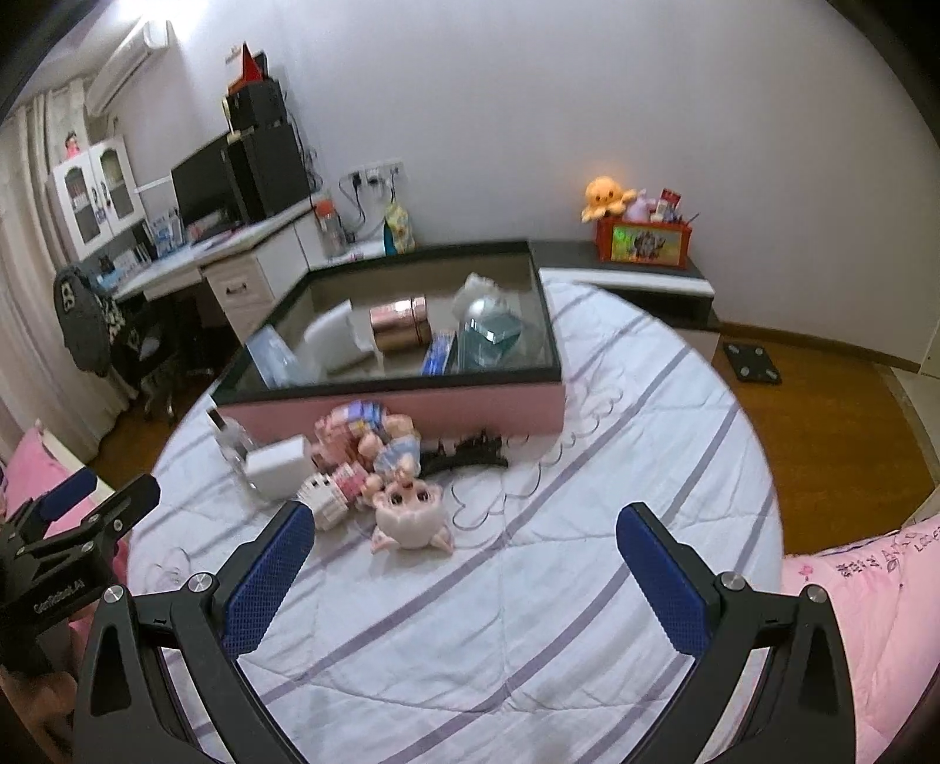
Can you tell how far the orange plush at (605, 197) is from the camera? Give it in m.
The depth is 0.987 m.

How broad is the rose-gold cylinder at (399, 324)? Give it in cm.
Roughly 5.1 cm.

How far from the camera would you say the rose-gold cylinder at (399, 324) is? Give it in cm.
About 32.0 cm.

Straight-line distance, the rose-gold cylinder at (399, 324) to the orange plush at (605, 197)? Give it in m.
Just about 1.042 m.

